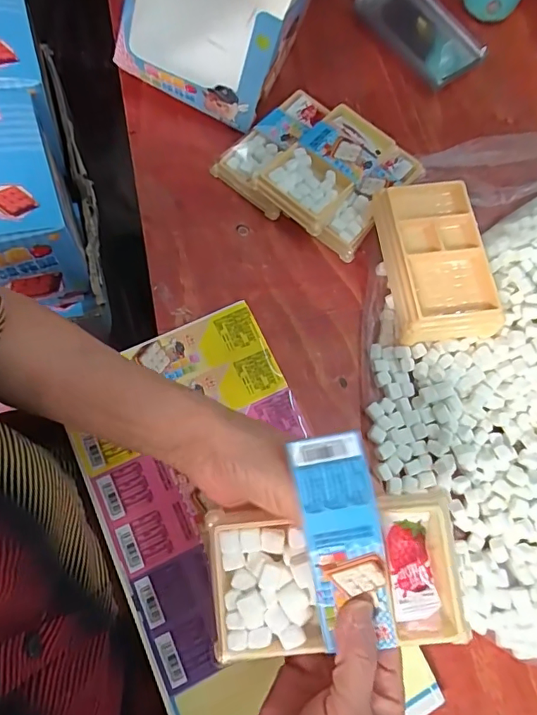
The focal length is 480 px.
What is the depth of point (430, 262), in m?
0.394
